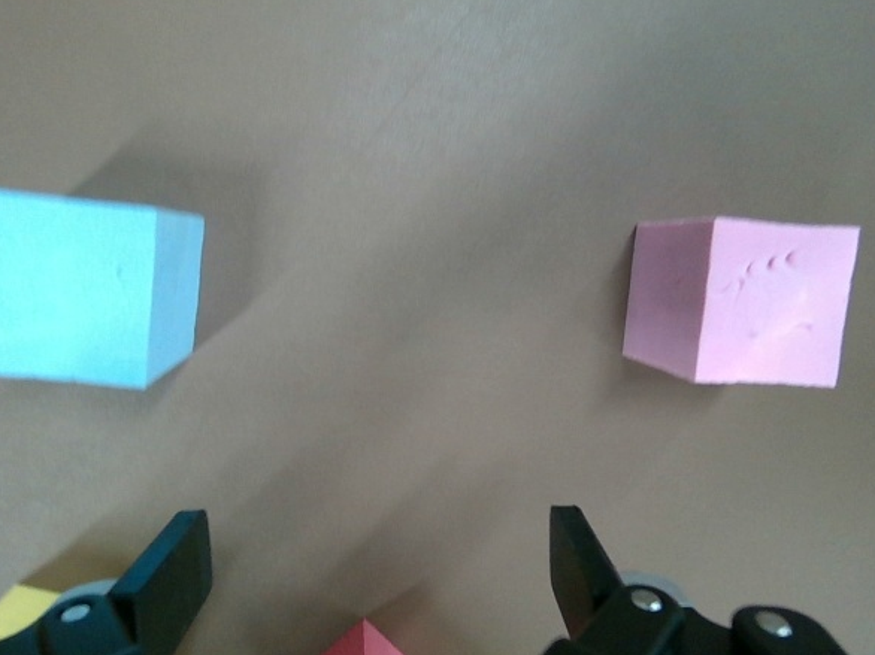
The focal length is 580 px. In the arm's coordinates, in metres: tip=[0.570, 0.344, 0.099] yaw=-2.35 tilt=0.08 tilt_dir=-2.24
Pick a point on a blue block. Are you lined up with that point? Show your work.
Blue block: pixel (78, 290)
Where the gripper would land: (374, 416)
Gap right in the picture: about -0.096 m
Gap up in the picture: about 0.064 m
Picture right, in the arm's axes = (cos(yaw), sin(yaw)) = (cos(-2.35), sin(-2.35)) = (-0.703, -0.711)
Picture up, in the arm's axes = (-sin(yaw), cos(yaw)) = (0.711, -0.703)
Move = gap right * picture right + gap up * picture up = -0.096 * (-0.703, -0.711) + 0.064 * (0.711, -0.703) = (0.113, 0.023) m
New position = tip + move = (0.570, 0.344) + (0.113, 0.023) = (0.683, 0.367) m
Length of the move = sqrt(0.113^2 + 0.023^2) = 0.115 m
Lined up (within 0.02 m)? 0.115 >= 0.02, so no
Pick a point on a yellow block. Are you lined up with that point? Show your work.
Yellow block: pixel (24, 603)
Where the gripper would land: (374, 416)
Gap right in the picture: about -0.150 m
Gap up in the picture: about -0.072 m
Picture right, in the arm's axes = (cos(yaw), sin(yaw)) = (cos(-2.35), sin(-2.35)) = (-0.703, -0.711)
Picture up, in the arm's axes = (-sin(yaw), cos(yaw)) = (0.711, -0.703)
Move = gap right * picture right + gap up * picture up = -0.150 * (-0.703, -0.711) + (-0.072) * (0.711, -0.703) = (0.054, 0.157) m
New position = tip + move = (0.570, 0.344) + (0.054, 0.157) = (0.624, 0.501) m
Length of the move = sqrt(0.054^2 + 0.157^2) = 0.166 m
Lined up (within 0.02 m)? 0.166 >= 0.02, so no
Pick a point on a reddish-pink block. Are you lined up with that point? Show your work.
Reddish-pink block: pixel (738, 299)
Where the gripper would land: (374, 416)
Gap right in the picture: about 0.135 m
Gap up in the picture: about 0.056 m
Picture right, in the arm's axes = (cos(yaw), sin(yaw)) = (cos(-2.35), sin(-2.35)) = (-0.703, -0.711)
Picture up, in the arm's axes = (-sin(yaw), cos(yaw)) = (0.711, -0.703)
Move = gap right * picture right + gap up * picture up = 0.135 * (-0.703, -0.711) + 0.056 * (0.711, -0.703) = (-0.055, -0.135) m
New position = tip + move = (0.570, 0.344) + (-0.055, -0.135) = (0.515, 0.209) m
Length of the move = sqrt((-0.055)^2 + (-0.135)^2) = 0.146 m
Lined up (within 0.02 m)? 0.146 >= 0.02, so no
